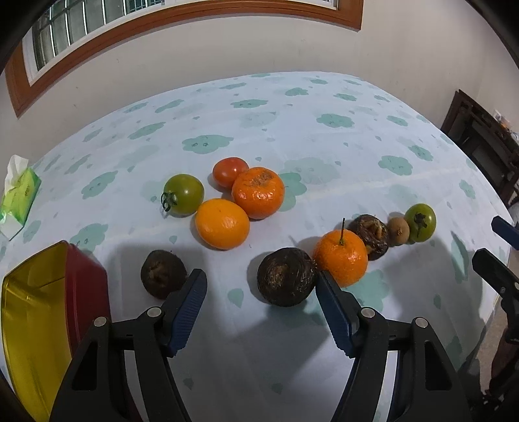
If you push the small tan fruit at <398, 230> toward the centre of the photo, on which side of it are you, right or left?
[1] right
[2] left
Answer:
[1] right
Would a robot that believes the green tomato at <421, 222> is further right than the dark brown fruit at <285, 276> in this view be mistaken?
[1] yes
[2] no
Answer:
[2] no
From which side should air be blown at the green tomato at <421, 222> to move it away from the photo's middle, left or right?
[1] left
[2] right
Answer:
[1] left
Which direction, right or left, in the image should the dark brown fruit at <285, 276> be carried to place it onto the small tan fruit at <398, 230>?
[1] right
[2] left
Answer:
[1] right
